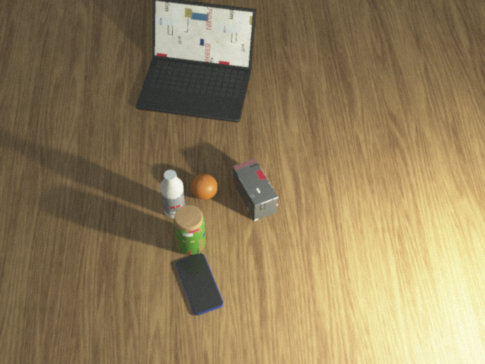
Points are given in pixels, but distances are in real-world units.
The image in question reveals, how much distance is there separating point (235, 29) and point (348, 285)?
82.2 centimetres

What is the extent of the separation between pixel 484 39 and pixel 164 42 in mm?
989

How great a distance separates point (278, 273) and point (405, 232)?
346 millimetres

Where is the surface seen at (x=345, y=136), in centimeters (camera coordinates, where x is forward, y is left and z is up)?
(205.7, -28.7, 12.8)

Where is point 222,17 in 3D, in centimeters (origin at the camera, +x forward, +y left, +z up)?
(211.9, 5.8, 47.5)

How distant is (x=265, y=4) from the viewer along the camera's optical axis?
237.8 centimetres

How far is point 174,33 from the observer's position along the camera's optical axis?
2166 mm

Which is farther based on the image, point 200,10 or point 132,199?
point 200,10

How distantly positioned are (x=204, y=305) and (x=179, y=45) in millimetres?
831

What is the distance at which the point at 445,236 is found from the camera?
1865 mm

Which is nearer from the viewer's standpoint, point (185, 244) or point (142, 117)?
point (185, 244)

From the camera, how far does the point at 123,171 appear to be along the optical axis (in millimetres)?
1981

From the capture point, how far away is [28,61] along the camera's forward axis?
222.1cm

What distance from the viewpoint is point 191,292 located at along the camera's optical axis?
1762 millimetres

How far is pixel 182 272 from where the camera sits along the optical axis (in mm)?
1793

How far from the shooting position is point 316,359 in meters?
1.673

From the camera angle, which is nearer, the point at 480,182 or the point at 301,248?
the point at 301,248
